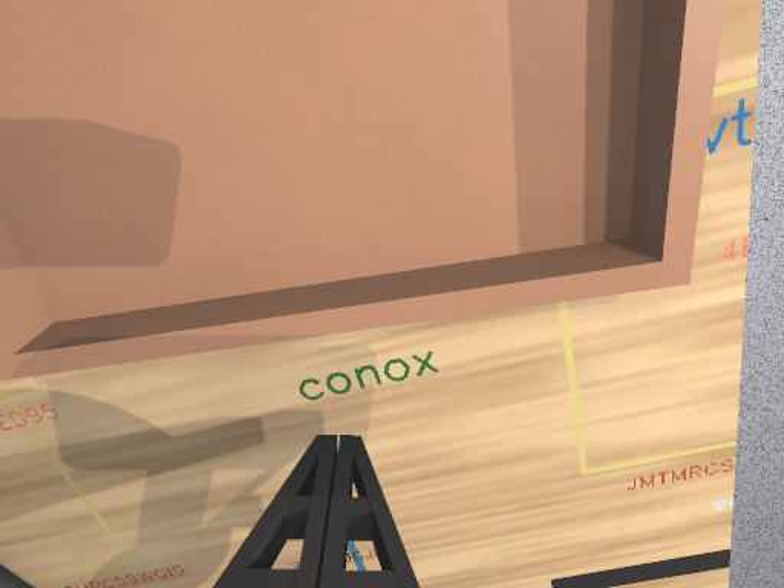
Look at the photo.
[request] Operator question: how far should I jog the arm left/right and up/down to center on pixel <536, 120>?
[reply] right 3.9 cm, then up 6.9 cm
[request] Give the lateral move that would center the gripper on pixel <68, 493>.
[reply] left 7.8 cm
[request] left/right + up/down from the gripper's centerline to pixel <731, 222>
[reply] right 8.3 cm, then up 4.8 cm
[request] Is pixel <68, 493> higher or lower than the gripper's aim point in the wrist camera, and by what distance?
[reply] down 3.0 cm
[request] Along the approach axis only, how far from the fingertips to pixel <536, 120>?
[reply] 1.3 cm
